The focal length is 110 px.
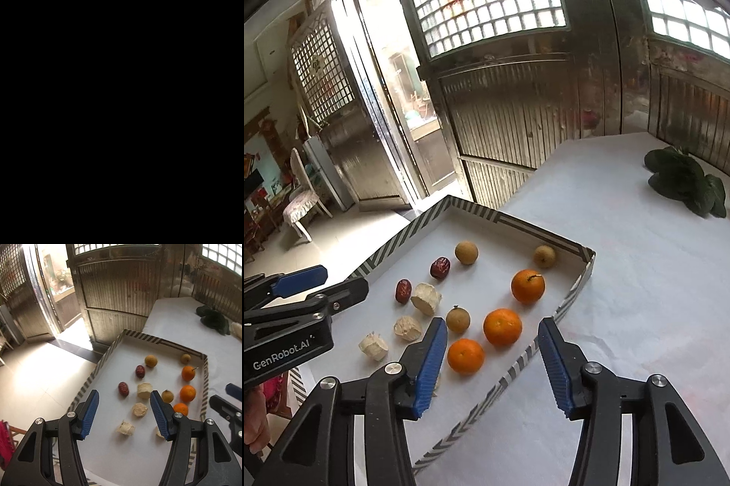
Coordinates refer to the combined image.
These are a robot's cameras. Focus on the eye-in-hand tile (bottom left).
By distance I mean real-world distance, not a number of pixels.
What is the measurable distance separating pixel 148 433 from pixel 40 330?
2.03m

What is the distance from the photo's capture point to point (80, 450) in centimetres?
15.7

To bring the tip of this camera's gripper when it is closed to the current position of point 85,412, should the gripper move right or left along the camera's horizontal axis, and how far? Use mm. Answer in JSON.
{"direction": "left", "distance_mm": 31}

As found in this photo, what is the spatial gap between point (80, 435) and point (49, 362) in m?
1.60

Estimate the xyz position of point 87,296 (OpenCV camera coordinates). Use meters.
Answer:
(-0.290, -0.583, 0.821)

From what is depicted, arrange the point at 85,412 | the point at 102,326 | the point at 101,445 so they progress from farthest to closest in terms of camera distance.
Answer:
the point at 102,326 → the point at 101,445 → the point at 85,412

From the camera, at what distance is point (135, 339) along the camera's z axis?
29.2 cm

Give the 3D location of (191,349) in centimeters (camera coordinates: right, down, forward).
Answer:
(16.7, -3.7, 23.4)

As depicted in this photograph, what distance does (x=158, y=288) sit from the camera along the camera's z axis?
1.773 ft

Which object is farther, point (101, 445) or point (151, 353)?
point (151, 353)

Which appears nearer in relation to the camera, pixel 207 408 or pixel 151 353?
pixel 207 408

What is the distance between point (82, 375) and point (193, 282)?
4.168 feet

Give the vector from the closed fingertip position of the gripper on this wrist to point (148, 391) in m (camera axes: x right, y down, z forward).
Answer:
(0.045, 0.010, 0.064)

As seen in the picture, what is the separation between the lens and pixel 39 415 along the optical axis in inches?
36.25

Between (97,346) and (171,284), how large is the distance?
3.392 feet

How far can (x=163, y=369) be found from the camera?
247 millimetres

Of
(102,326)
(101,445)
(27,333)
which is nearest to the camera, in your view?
(101,445)

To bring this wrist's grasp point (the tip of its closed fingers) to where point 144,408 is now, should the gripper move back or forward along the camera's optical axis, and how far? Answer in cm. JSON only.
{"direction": "forward", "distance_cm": 5.6}

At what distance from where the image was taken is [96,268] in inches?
22.93

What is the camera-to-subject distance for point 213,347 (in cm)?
28.0

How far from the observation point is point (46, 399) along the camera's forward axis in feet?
3.39

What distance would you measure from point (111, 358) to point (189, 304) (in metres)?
0.50

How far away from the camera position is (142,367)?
0.24 metres

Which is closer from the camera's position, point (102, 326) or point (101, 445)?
point (101, 445)

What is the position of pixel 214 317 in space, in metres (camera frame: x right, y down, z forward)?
(0.379, -0.196, 0.321)

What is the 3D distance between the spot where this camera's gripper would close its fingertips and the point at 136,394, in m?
0.10

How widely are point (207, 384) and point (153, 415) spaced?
0.13m
